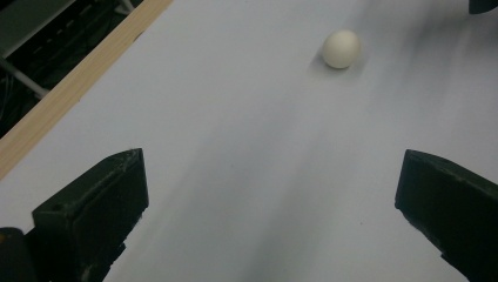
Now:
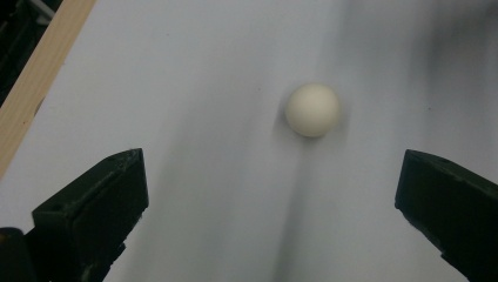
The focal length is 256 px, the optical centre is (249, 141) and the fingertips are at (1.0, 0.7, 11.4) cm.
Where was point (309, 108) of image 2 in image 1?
[339, 43]
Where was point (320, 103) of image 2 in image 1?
[347, 41]
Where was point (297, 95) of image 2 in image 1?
[333, 36]
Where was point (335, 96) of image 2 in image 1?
[357, 38]
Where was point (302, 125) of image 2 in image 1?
[333, 56]
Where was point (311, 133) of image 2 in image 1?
[337, 63]
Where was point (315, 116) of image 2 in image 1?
[342, 49]
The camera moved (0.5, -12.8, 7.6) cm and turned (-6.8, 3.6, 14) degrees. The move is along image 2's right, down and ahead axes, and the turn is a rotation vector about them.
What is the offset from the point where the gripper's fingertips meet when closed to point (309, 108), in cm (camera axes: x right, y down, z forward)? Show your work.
Same point in image 1: (339, 43)
Lens distortion: small
Corrected for the turn = (339, 43) rotated by (6.8, -3.6, -14) degrees = (295, -10)
Parallax in y = -10 - 108 = -118 px
Pixels from centre = -10 - 141 = -151 px
Depth = (focal length · move down - pixels from centre · move ahead) / parallax = (256 · (-12.8) - (-151) · 7.6) / (-118) = (-3276.8 - (-1147.6)) / (-118) = -2129.2 / (-118) = 18.0 cm
Right of the camera = (x - centre x) · depth / focal length = (309 - 249) · 18.0 / 256 = 4.2 cm
Down from the camera = (y - centre y) · depth / focal length = (108 - 141) · 18.0 / 256 = -2.3 cm
From the fingertips = (right, down, depth) - fingertips = (4.2, -2.3, 18.0) - (1.0, 0.7, 11.4) = (3.2, -3.0, 6.6) cm
Between the fingers? no
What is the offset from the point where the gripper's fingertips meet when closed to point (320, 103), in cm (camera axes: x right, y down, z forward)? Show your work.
Same point in image 1: (347, 41)
Lens distortion: small
Corrected for the turn = (347, 41) rotated by (6.8, -3.6, -14) degrees = (303, -13)
Parallax in y = -13 - 103 = -116 px
Pixels from centre = -13 - 141 = -154 px
Depth = (focal length · move down - pixels from centre · move ahead) / parallax = (256 · (-12.8) - (-154) · 7.6) / (-116) = (-3276.8 - (-1170.4)) / (-116) = -2106.4 / (-116) = 18.2 cm
Right of the camera = (x - centre x) · depth / focal length = (320 - 249) · 18.2 / 256 = 5.0 cm
Down from the camera = (y - centre y) · depth / focal length = (103 - 141) · 18.2 / 256 = -2.7 cm
From the fingertips = (right, down, depth) - fingertips = (5.0, -2.7, 18.2) - (1.0, 0.7, 11.4) = (4.0, -3.4, 6.8) cm
Between the fingers? no
